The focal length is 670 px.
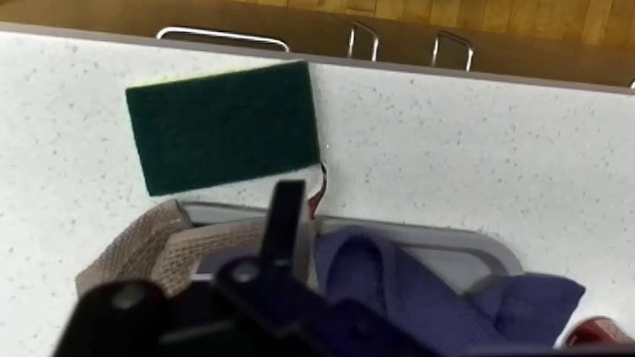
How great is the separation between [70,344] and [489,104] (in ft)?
1.29

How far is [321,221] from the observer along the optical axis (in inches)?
18.31

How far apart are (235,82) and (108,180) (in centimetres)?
10.0

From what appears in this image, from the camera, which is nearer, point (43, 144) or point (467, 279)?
point (43, 144)

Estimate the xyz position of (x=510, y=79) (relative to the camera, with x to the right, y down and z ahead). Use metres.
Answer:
(0.137, -0.070, 0.464)

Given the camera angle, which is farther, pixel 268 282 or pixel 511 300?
pixel 511 300

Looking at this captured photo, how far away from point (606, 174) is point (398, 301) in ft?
0.61

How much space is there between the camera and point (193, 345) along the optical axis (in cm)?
11.6

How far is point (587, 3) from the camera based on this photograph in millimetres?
1369

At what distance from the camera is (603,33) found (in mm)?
1399

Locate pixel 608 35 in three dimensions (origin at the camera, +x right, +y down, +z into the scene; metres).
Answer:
(0.634, -0.311, 1.403)

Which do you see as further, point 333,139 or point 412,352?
point 333,139

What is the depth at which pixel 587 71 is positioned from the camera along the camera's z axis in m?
1.11

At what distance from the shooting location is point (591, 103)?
1.547 feet

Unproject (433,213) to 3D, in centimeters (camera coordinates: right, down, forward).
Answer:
(8.4, 2.5, 48.0)

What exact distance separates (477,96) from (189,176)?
0.20 metres

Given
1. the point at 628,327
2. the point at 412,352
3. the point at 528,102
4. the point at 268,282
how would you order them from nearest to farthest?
the point at 412,352 < the point at 268,282 < the point at 528,102 < the point at 628,327

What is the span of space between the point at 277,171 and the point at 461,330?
0.599ft

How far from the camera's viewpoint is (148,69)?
0.41m

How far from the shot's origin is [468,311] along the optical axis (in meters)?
0.50

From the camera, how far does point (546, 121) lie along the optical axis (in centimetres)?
46.9

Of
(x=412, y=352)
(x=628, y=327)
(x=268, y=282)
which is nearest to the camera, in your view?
(x=412, y=352)

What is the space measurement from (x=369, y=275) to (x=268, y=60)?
0.536ft
